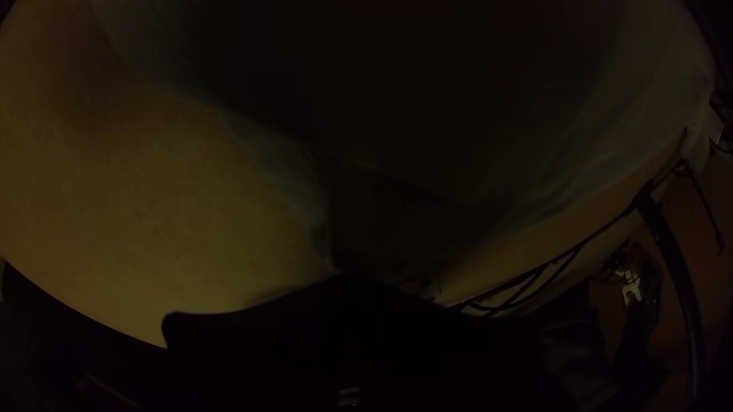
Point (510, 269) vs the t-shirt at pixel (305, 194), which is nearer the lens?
t-shirt at pixel (305, 194)
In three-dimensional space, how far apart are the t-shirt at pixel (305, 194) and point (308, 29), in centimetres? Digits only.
4.9
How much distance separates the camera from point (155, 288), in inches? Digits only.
4.4
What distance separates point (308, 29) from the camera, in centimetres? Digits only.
4.4
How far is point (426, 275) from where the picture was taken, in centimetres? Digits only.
13.0
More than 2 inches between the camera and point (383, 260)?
Yes
